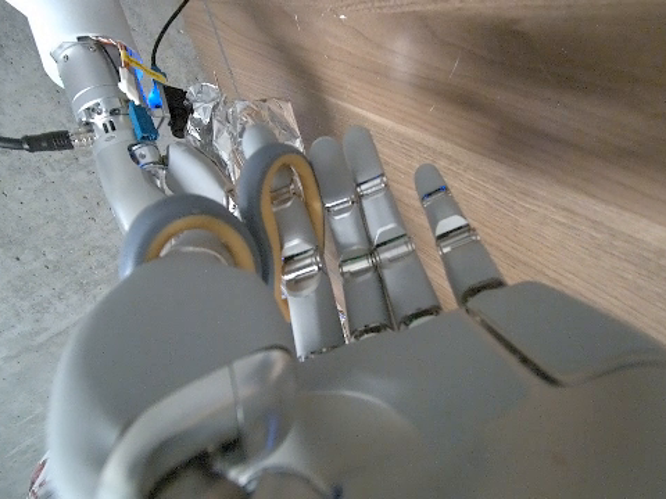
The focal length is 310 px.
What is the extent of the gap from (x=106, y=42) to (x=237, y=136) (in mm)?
118

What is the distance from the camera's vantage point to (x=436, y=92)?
0.764 feet

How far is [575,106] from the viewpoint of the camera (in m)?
0.167

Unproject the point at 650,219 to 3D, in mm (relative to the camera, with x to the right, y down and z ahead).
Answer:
(161, -14, 164)

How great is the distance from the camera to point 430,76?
230 mm

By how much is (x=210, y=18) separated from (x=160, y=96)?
1.227 ft

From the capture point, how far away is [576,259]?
205 millimetres

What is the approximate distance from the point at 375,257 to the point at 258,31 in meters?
0.429

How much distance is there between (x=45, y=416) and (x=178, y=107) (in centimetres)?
116.8

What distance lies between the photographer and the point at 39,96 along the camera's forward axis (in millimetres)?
609

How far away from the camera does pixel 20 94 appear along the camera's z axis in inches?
23.32

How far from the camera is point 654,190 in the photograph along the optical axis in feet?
0.515

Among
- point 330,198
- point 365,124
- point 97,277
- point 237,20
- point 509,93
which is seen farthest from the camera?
point 97,277

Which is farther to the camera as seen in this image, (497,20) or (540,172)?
(540,172)

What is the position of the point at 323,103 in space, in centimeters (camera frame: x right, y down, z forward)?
(-1.1, -15.9, 37.0)

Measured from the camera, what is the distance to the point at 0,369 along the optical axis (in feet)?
2.623

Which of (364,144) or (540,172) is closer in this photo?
(364,144)

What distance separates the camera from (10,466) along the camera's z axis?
934mm

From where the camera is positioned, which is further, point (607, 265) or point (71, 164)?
point (71, 164)

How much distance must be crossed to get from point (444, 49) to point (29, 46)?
0.780 metres

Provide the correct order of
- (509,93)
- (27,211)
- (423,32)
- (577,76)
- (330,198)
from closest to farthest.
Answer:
(330,198) < (577,76) < (509,93) < (423,32) < (27,211)

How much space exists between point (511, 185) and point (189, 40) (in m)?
0.779

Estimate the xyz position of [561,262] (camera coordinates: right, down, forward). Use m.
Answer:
(0.154, 0.009, 0.216)
